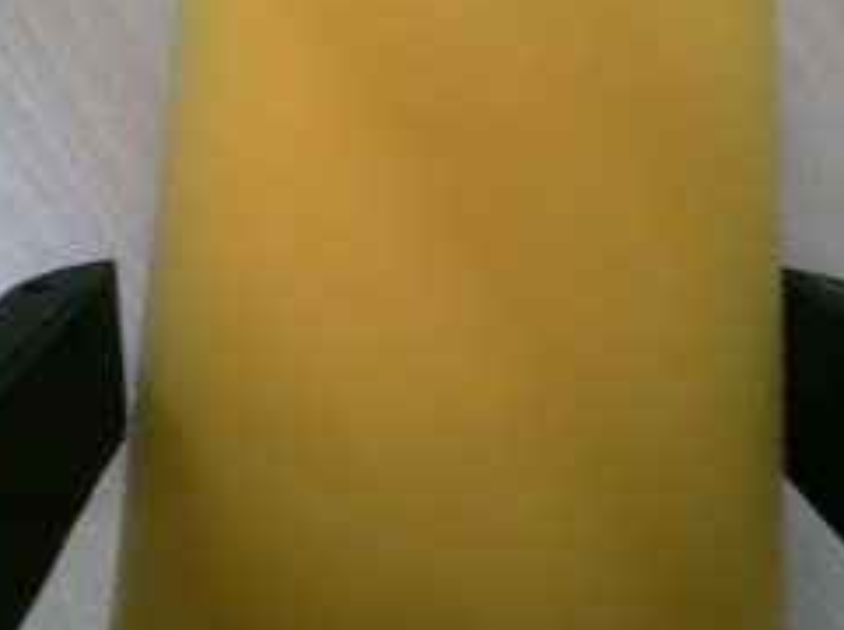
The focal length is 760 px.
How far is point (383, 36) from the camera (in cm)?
8.1
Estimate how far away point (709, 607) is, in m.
0.076
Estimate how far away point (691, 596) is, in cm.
7.6
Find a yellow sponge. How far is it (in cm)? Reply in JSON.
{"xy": [464, 222], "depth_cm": 7.9}
